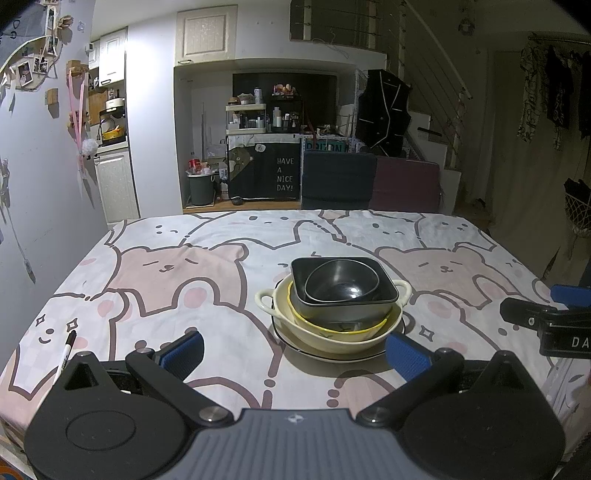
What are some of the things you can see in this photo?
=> There is a stack of bowls on a patterned tablecloth, a pen, white cabinets, a staircase and some hanging clothes.
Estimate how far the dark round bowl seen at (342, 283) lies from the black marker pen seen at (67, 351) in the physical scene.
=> 0.466 m
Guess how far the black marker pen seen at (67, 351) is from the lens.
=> 0.322 m
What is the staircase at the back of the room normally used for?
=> It is used for walking up or down between floors.
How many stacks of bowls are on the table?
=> Just one
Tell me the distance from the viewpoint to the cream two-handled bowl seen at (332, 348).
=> 0.333 m
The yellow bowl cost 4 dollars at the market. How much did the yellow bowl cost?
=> The yellow bowl cost 4 dollars.
